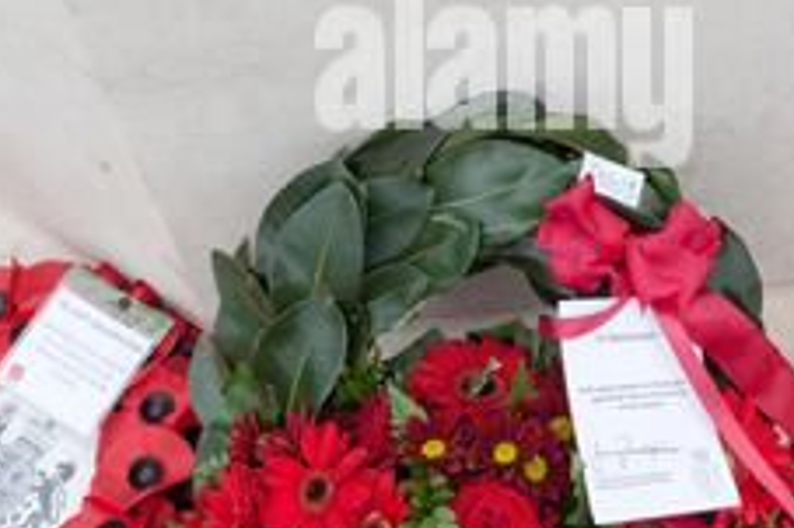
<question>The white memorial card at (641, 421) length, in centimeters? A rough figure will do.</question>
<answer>14 cm</answer>
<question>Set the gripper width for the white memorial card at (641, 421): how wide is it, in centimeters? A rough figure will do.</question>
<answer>8 cm</answer>
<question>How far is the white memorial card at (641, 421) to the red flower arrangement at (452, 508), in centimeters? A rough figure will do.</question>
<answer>14 cm</answer>
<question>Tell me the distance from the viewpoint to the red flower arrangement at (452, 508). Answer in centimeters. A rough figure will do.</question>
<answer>82 cm</answer>
